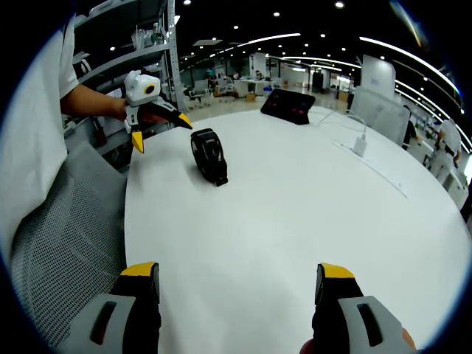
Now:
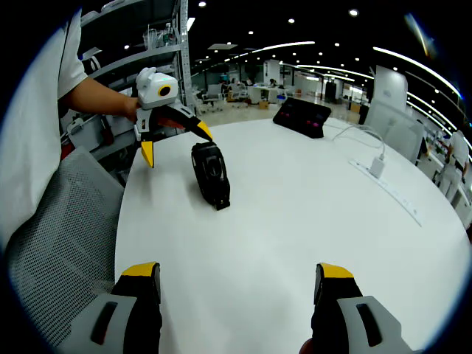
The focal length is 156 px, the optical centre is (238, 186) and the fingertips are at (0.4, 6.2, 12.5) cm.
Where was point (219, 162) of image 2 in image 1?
[217, 144]
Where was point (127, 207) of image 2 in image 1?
[131, 195]
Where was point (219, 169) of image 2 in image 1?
[217, 150]
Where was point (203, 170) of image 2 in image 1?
[202, 151]
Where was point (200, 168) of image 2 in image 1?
[200, 150]
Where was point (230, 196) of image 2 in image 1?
[227, 174]
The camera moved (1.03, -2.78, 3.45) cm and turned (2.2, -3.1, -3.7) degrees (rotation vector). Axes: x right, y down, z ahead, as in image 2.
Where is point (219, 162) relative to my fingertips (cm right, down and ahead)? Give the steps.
In image 1: (217, 144)
Lens distortion: too large to triangulate
Depth ≈ 23.4 cm
Right of the camera = (x − centre x) × depth / focal length = (219 − 238) × 23.4 / 156 = -2.8 cm
Down from the camera = (y − centre y) × depth / focal length = (162 − 186) × 23.4 / 156 = -3.6 cm
Offset = (right, down, depth) − fingertips = (-2.8, -3.6, 23.4) − (0.4, 6.2, 12.5) = (-3.2, -9.8, 10.9) cm
Would the fingertips close on that exact spot? no
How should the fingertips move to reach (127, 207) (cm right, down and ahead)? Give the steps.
In image 1: (131, 195)
Lens distortion: too large to triangulate
Depth ≈ 25.4 cm
Right of the camera ≈ -22.0 cm
Down from the camera ≈ 4.1 cm
Offset = (right, down, depth) − fingertips = (-22.0, 4.1, 25.4) − (0.4, 6.2, 12.5) = (-22.4, -2.1, 12.9) cm
Would the fingertips close on that exact spot? no
